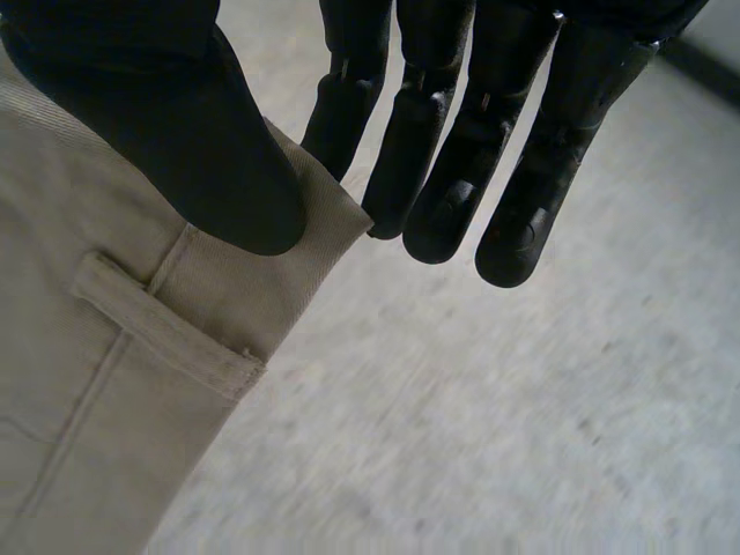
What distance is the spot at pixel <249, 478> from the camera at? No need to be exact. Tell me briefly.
I'd estimate 0.49m.
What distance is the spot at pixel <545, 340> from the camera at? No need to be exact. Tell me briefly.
I'd estimate 0.66m.
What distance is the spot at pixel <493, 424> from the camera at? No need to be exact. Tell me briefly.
I'd estimate 0.58m.
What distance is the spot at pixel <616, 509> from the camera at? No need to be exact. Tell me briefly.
I'd estimate 0.56m.
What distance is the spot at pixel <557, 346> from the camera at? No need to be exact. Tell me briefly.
I'd estimate 0.65m.
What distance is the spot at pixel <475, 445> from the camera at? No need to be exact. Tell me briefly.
I'd estimate 0.56m.
